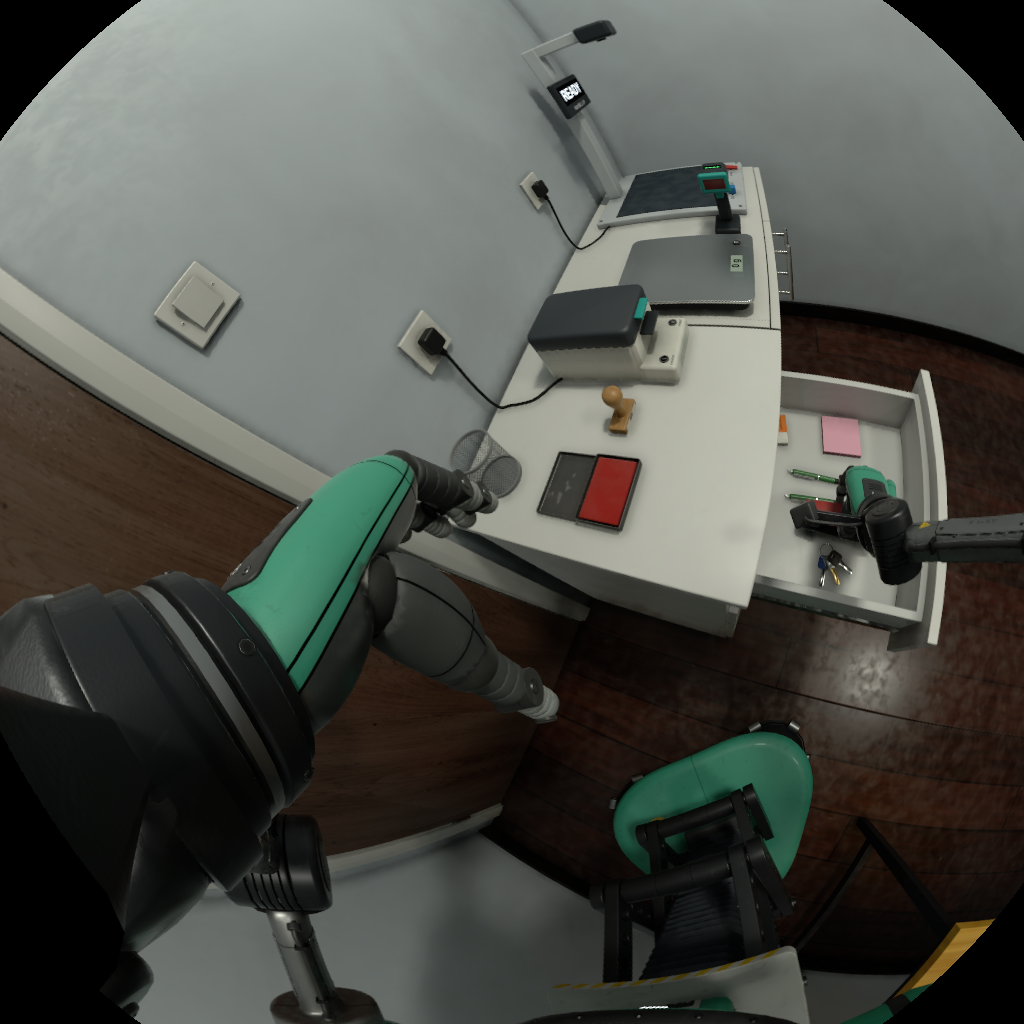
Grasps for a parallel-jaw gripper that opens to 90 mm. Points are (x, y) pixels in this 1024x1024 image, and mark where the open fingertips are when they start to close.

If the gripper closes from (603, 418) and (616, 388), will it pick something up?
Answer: Yes

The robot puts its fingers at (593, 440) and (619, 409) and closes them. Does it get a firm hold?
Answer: No

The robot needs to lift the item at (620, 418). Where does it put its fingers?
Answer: [[593, 406], [639, 399]]

